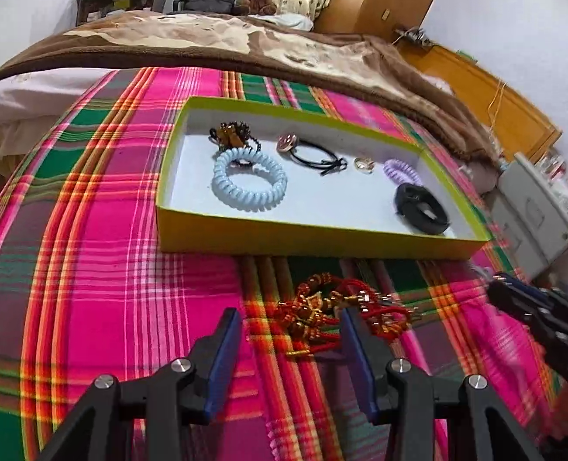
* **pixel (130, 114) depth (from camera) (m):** 0.228
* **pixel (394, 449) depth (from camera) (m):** 0.044
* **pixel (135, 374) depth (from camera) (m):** 0.097
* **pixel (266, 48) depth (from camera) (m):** 0.866
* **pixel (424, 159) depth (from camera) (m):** 0.299
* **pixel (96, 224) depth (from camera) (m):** 0.139
